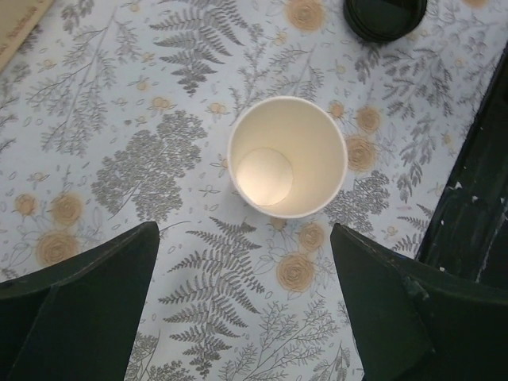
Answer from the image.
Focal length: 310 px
Question: gripper to the white paper cup at (286, 148): go left or go right?
Answer: right

Question: Is the innermost cup at (265, 171) on the gripper's right or left side?
Answer: right

Question: The black lid is to the right of the end effector, true? (yes/no)
Answer: yes

